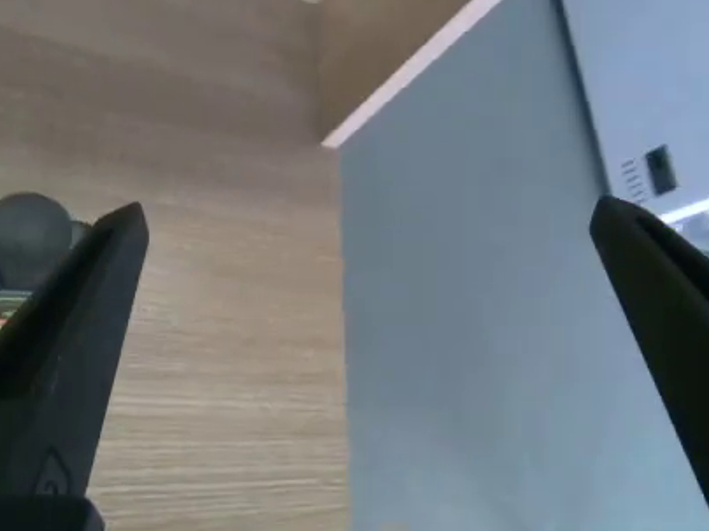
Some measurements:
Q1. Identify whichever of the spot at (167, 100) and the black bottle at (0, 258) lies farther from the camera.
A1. the spot at (167, 100)

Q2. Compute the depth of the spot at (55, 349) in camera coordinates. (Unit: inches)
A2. 3 in

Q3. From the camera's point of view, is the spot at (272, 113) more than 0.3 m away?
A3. yes

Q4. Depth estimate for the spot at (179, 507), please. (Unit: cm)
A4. 34 cm

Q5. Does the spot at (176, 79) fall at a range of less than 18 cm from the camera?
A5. no

